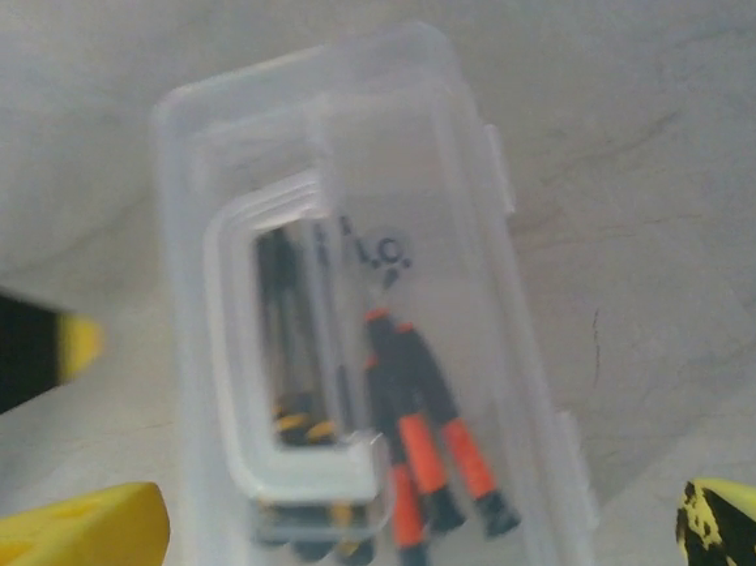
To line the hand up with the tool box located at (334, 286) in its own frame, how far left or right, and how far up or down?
left 51 millimeters, down 55 millimeters
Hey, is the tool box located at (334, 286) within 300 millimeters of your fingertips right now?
yep
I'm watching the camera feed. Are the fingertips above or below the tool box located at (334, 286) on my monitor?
below
